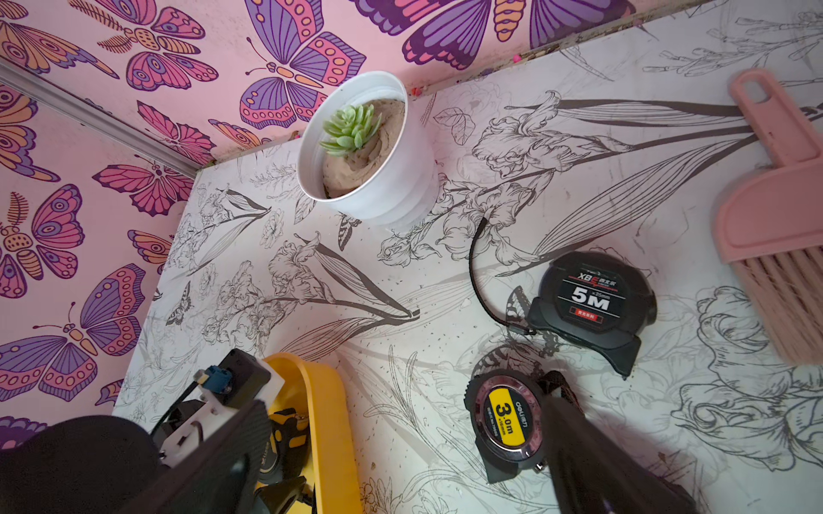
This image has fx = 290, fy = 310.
Image vertical correction to aim the jaws at the potted succulent at <367, 156>: up
lateral correction for the potted succulent at <367, 156>: left
the potted succulent at <367, 156> forward distance from tips along the tool axis: 21.2 centimetres
